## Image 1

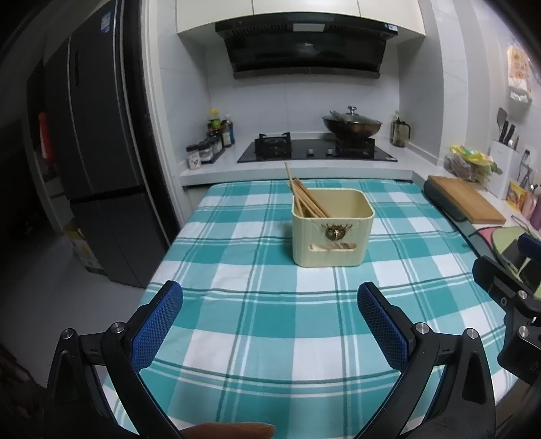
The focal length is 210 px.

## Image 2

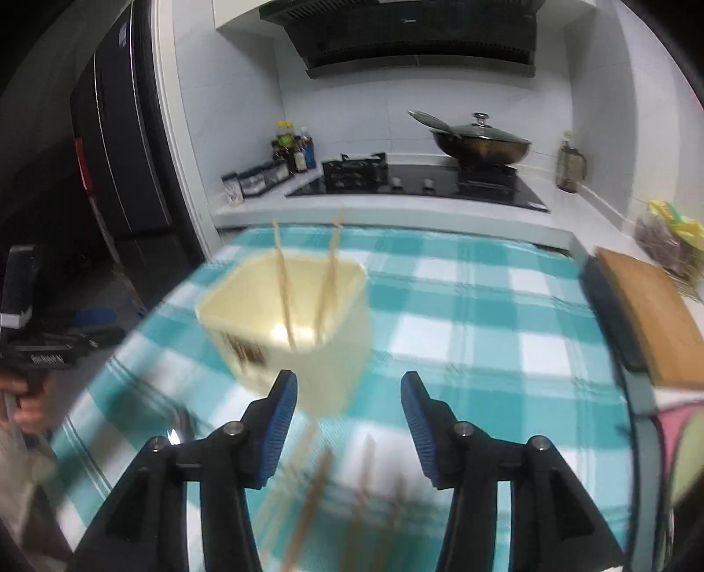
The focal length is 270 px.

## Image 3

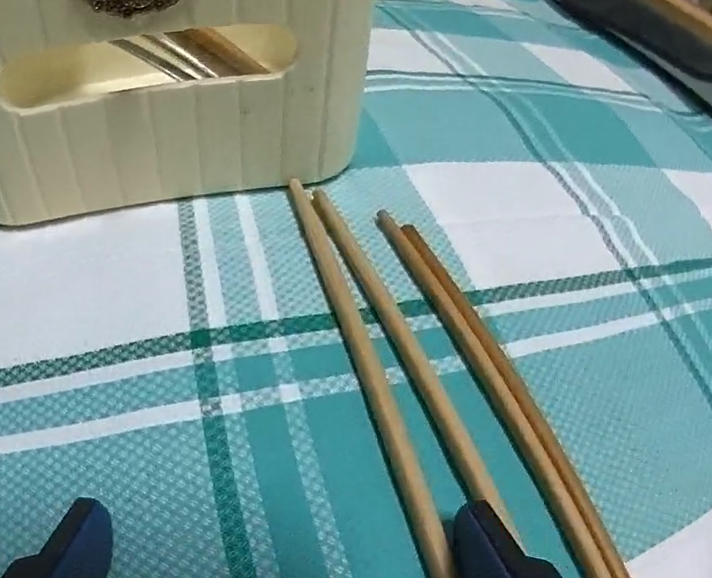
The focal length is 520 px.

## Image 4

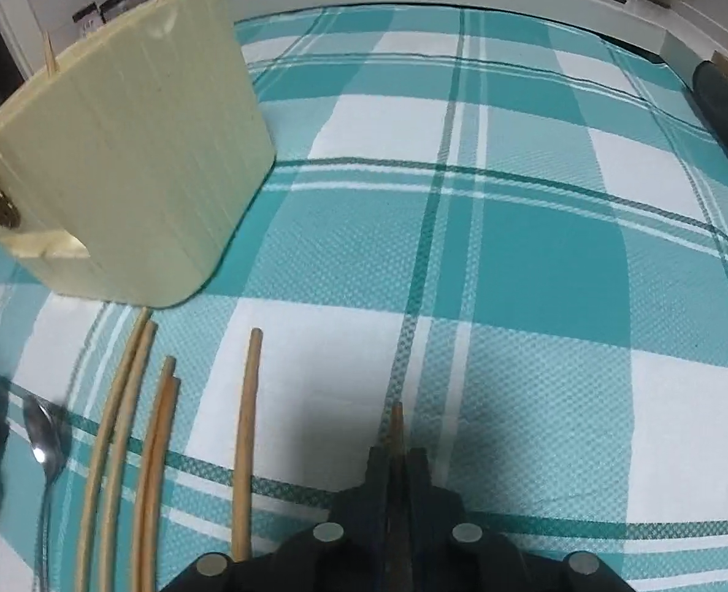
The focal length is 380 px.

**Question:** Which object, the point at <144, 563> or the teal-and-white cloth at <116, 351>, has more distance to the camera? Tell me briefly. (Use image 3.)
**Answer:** Looks like the teal-and-white cloth at <116, 351>.

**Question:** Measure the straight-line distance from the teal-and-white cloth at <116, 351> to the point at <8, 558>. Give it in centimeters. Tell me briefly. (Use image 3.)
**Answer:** Around 6.6 cm.

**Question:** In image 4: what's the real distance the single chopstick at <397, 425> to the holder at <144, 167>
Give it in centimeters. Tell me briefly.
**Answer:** roughly 13.7 cm

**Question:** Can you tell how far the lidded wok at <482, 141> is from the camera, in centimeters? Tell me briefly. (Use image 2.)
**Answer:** 54.5 cm from the camera.

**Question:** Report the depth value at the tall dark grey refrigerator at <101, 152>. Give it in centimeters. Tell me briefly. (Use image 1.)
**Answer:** That's 74.0 cm.

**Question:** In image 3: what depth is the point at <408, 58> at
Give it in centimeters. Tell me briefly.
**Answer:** Estimated at 31.4 cm.

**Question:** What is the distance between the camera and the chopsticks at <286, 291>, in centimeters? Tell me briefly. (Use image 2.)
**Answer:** It's about 32.8 cm away.

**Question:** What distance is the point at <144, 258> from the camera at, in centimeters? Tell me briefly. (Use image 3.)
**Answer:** Depth: 16.4 cm.

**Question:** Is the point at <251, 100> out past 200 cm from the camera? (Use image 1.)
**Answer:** No

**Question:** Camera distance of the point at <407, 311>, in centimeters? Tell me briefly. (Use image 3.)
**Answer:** It's about 16.3 cm away.

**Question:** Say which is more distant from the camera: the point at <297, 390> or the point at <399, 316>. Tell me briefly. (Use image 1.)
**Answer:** It's the point at <297, 390>.

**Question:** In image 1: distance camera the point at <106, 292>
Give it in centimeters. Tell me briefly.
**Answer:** Around 126.6 cm.

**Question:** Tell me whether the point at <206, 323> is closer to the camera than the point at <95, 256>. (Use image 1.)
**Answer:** Yes

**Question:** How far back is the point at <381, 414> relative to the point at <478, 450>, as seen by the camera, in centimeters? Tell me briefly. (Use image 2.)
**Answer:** Approximately 21.0 cm.

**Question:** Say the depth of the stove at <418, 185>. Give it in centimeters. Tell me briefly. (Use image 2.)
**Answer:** I'd say 69.4 cm.

